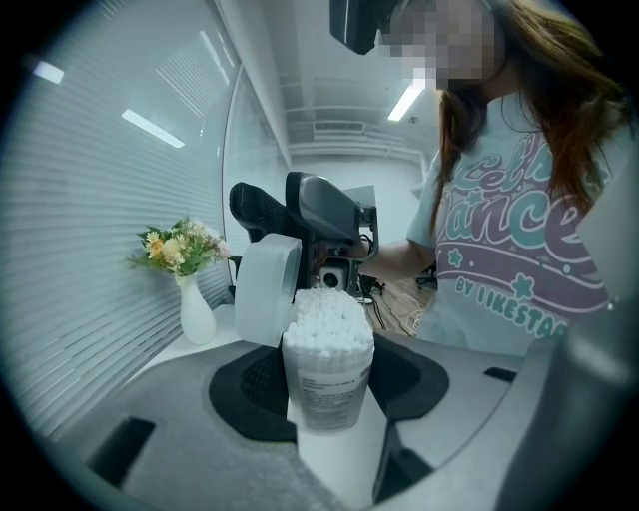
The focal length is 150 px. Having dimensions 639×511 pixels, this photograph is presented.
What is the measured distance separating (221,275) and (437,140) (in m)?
4.121

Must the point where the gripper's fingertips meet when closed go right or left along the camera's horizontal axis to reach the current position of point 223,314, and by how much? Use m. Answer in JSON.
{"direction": "left", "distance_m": 0.394}

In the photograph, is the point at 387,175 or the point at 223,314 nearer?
the point at 223,314

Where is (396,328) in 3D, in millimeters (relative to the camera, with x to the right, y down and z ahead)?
(799, 809, 1494)

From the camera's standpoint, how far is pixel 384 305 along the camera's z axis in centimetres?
203.7

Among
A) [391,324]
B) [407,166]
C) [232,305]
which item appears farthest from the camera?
[407,166]

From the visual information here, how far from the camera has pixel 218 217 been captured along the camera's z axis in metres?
0.616

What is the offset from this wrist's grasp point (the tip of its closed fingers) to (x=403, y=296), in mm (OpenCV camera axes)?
(1268, 606, 2132)

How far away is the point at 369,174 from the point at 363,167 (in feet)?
0.630

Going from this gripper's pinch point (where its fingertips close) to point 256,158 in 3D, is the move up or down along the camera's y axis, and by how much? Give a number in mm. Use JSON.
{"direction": "up", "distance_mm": 855}

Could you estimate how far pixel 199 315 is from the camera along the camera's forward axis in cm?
31.9

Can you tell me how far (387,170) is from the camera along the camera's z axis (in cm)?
285.0

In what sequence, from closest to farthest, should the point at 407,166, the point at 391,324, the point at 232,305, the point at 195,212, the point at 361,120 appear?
the point at 195,212 < the point at 232,305 < the point at 391,324 < the point at 361,120 < the point at 407,166

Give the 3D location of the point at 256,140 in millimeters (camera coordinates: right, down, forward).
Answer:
(-574, -971, 1014)

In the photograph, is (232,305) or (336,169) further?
(336,169)

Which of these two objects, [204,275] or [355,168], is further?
[355,168]

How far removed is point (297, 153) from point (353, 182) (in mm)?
1240

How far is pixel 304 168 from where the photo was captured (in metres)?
2.706

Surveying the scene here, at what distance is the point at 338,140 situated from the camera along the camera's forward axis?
233.5 centimetres

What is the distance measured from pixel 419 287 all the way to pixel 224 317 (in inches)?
116.92

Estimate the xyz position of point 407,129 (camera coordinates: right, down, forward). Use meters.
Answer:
(1.605, -2.467, 2.191)

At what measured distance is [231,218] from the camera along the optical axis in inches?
28.59

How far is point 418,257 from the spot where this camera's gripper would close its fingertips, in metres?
0.283

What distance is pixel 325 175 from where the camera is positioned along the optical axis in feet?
9.072

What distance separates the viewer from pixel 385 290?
2535 millimetres

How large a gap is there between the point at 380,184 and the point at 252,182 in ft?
8.896

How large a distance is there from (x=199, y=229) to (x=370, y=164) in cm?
337.6
